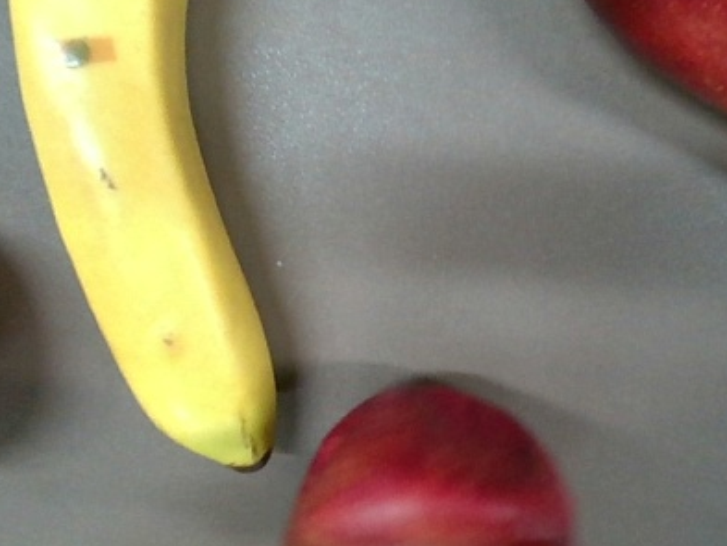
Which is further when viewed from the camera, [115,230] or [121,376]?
[121,376]

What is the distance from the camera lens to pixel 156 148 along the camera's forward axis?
0.542ft

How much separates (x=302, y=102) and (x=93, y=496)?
0.435ft

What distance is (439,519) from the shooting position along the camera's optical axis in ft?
0.45

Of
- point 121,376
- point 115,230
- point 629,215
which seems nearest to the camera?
point 115,230

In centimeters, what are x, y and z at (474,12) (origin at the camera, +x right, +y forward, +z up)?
(2.8, 18.4, 6.6)

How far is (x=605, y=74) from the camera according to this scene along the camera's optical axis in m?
0.18

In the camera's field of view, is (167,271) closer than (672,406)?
Yes

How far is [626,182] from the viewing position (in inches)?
7.30

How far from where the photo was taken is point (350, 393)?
20.5cm

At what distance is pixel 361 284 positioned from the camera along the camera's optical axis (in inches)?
7.86

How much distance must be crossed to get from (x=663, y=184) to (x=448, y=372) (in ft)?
0.25

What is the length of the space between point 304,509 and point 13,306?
4.38 inches

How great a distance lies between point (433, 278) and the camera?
196 millimetres

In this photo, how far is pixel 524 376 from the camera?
0.20m

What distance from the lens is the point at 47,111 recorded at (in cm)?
16.2

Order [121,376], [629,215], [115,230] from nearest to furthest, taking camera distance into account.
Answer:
[115,230] → [629,215] → [121,376]

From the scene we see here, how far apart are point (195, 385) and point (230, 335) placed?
0.01 m

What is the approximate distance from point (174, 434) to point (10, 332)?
68mm

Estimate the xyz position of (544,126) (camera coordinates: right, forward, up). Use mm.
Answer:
(47, 186, 38)

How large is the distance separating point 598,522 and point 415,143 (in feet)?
0.40

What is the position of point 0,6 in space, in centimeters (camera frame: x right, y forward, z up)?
(-9.2, 19.9, 6.8)

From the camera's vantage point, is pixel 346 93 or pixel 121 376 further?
pixel 121 376
